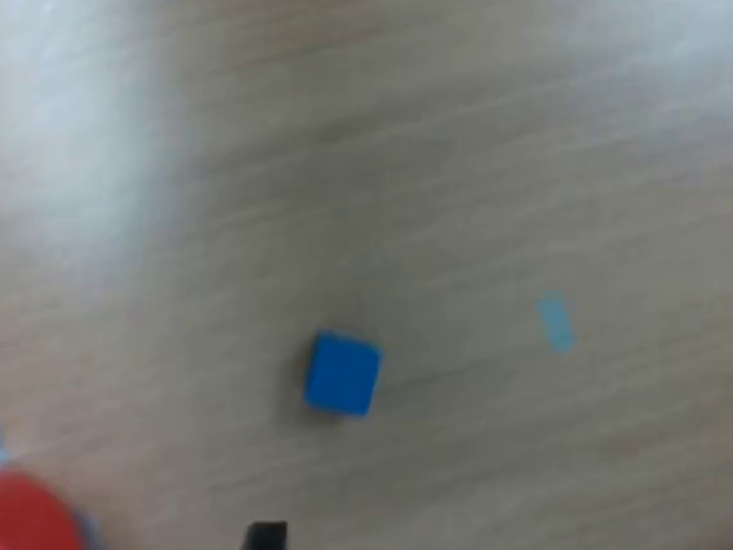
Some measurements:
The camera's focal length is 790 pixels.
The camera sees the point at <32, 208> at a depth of 321 mm.
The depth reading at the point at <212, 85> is 325 mm.
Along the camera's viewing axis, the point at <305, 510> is 338 mm out.
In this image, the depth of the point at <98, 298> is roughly 325 mm.
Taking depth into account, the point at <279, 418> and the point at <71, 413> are 86 mm apart.
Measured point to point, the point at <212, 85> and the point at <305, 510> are 183 mm apart.
